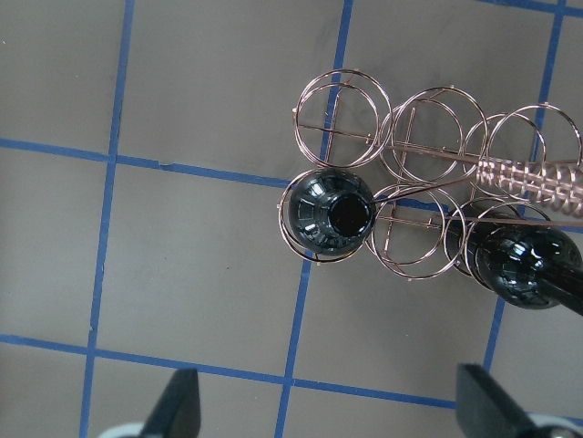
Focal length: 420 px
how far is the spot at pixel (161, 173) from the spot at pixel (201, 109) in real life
Approximately 88 millimeters
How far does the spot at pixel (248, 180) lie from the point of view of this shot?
Approximately 494 millimeters
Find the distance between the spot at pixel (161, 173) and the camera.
Approximately 494 millimeters
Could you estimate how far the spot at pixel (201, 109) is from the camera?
Approximately 485 millimeters
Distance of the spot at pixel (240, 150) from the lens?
Approximately 490 millimeters
